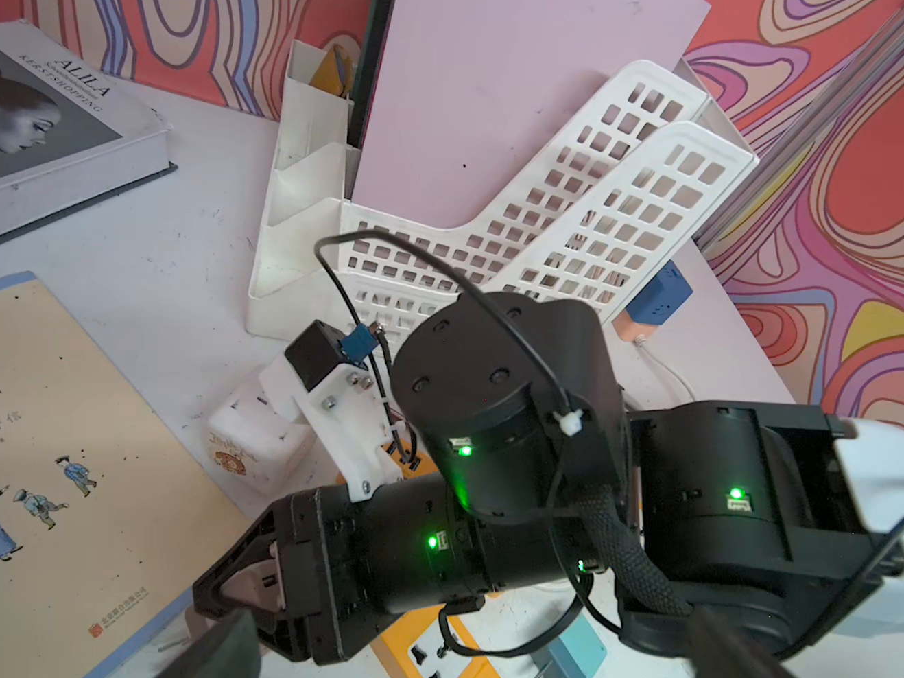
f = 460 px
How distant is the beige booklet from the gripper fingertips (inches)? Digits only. 12
